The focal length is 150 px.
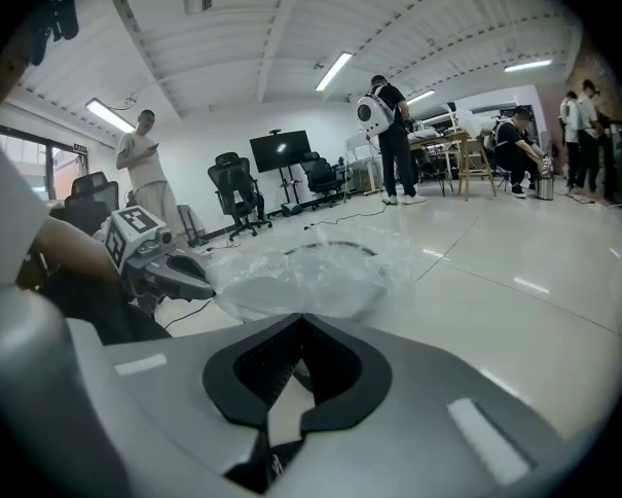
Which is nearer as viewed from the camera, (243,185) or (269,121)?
(243,185)

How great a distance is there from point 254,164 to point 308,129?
1637 millimetres

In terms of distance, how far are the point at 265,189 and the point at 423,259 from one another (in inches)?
127.21

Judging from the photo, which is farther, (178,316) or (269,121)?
(269,121)

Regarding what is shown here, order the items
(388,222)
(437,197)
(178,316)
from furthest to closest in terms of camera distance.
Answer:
(437,197)
(388,222)
(178,316)

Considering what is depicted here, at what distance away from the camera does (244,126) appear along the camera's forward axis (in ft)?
8.750

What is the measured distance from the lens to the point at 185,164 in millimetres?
2415

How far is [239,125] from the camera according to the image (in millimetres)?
2619

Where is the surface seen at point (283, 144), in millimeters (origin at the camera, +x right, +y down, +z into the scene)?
(-555, -2129, 2758)

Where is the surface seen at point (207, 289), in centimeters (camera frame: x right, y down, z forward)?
(-14.0, 5.6, 18.3)

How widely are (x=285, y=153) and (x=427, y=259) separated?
316.4cm

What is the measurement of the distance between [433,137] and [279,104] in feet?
11.134

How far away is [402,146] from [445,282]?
1572mm

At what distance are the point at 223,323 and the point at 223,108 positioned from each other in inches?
163.62

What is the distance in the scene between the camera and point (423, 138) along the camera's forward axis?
1432mm

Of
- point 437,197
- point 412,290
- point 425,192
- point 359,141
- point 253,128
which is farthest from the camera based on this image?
point 359,141

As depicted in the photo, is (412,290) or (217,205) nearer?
(412,290)

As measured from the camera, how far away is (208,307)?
2.175 feet

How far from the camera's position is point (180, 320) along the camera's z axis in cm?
58.4

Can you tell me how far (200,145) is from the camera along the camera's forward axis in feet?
7.996

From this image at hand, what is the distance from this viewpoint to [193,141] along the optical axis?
92.42 inches

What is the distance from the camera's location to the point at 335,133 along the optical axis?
345.6 centimetres

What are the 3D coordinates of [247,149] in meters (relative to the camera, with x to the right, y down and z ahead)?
(-1.371, -2.146, 2.839)
